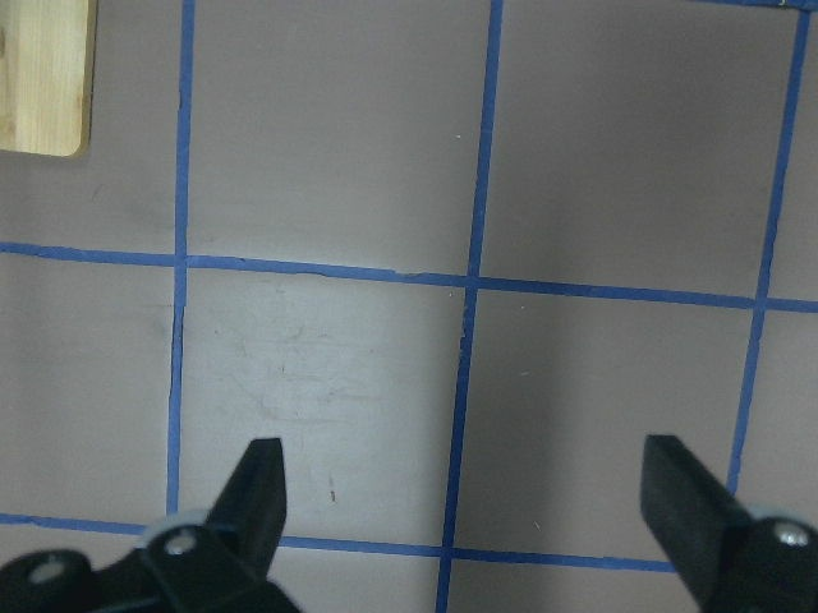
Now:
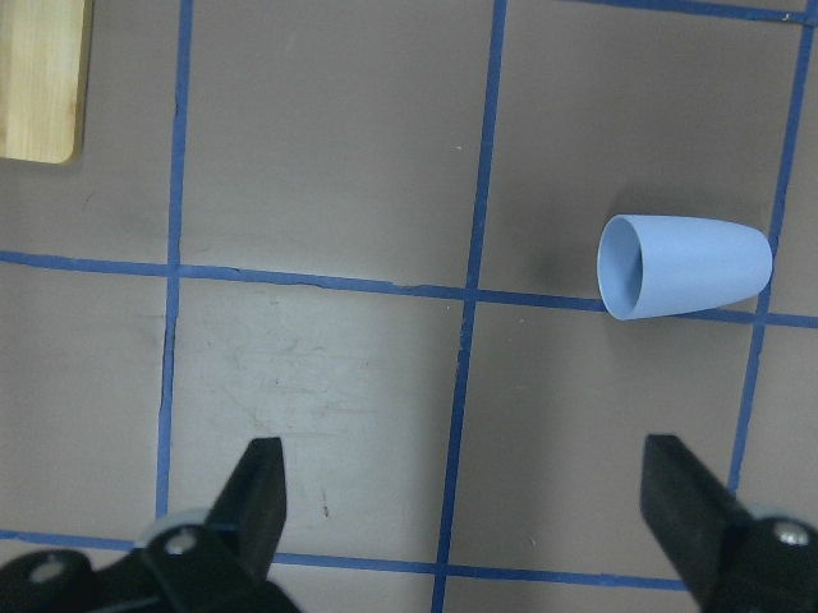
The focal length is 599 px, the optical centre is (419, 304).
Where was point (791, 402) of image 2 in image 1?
[792, 387]
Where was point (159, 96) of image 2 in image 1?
[164, 89]
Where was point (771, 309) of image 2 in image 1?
[770, 294]
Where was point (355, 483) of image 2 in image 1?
[361, 468]
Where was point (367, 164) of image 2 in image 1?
[369, 154]
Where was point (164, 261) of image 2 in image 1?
[171, 251]
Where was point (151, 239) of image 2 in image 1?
[158, 230]
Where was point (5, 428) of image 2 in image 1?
[19, 416]
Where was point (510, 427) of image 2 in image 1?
[513, 412]
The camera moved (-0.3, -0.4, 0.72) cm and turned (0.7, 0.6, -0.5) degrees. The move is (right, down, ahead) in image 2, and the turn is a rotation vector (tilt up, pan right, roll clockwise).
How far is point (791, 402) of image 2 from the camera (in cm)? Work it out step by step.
Match in image 1: (792, 387)
Lens distortion: small
Without the rotation = (792, 387) rotated by (-0.7, -0.6, 0.5) degrees = (783, 397)
Shift in x = 783 - 791 = -8 px, too small to triangulate
Depth by eye ≈ 50.2 cm
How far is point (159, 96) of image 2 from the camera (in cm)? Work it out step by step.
Match in image 1: (164, 89)
Lens distortion: small
Without the rotation = (164, 89) rotated by (-0.7, -0.6, 0.5) degrees = (160, 94)
Shift in y = 94 - 96 = -2 px, too small to triangulate
Depth by eye ≈ 45.9 cm
